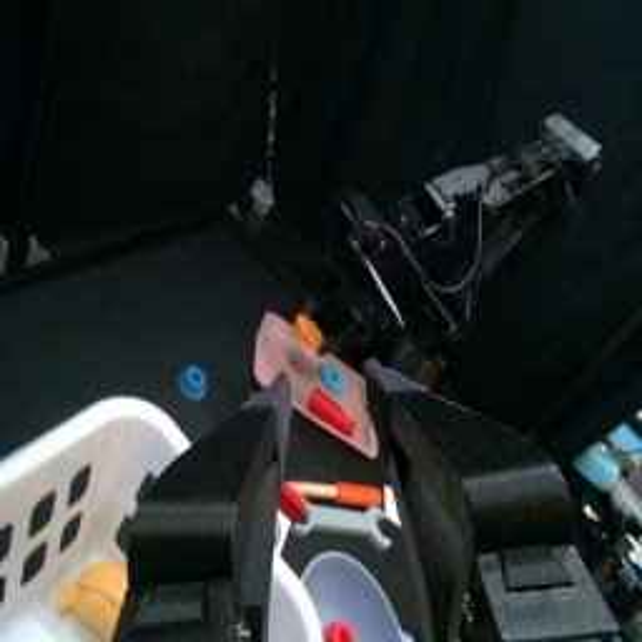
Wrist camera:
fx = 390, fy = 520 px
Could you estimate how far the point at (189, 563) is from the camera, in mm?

69 millimeters

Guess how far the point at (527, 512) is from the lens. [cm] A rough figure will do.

7 centimeters

